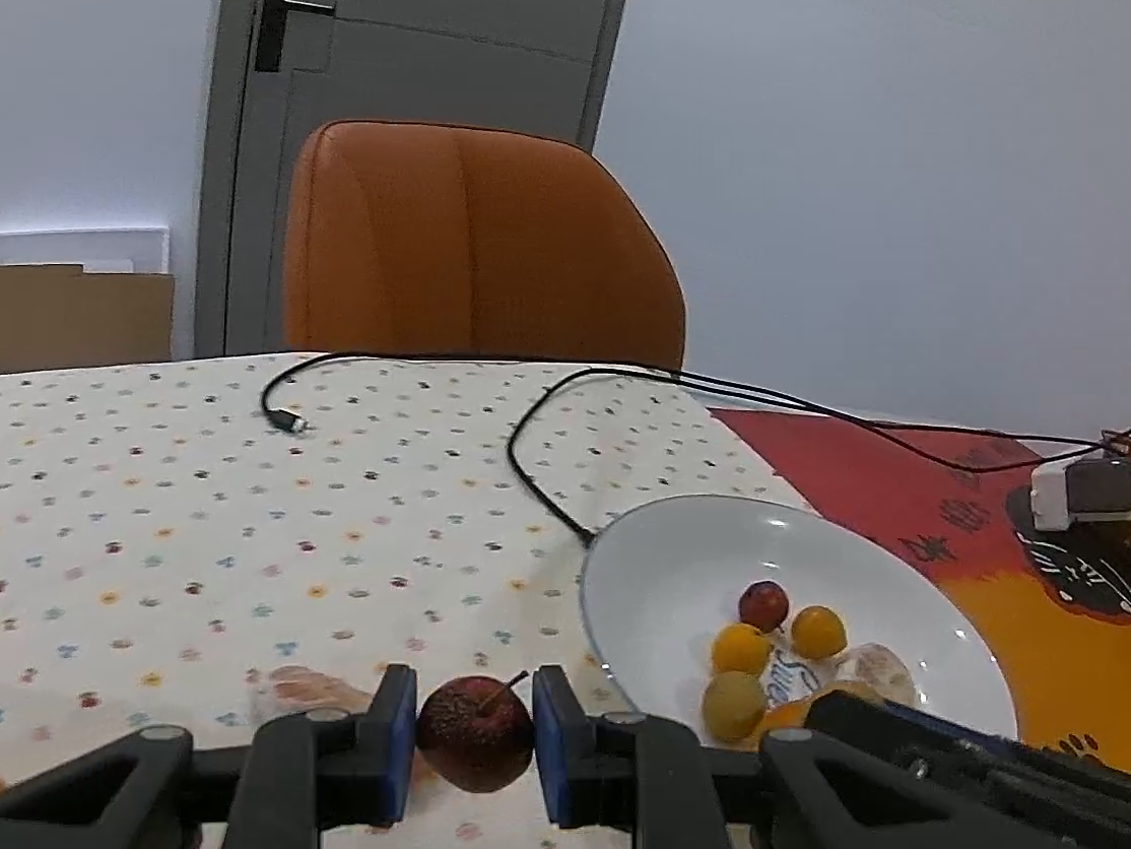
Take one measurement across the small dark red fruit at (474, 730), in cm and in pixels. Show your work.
Physical size ≈ 2.1 cm
Opposite edges: (474, 676), (474, 793)
Size in pixels = 793 − 676 = 117 px
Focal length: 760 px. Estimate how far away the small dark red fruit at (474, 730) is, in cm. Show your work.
Depth = focal length × physical size / size in pixels = 760 × 2.1 / 117 = 13.6 cm
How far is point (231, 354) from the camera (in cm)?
160.7
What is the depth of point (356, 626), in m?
0.288
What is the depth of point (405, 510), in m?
0.365
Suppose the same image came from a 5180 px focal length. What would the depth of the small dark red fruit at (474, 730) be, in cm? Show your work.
Depth = focal length × physical size / size in pixels = 5180 × 2.1 / 117 = 93.0 cm
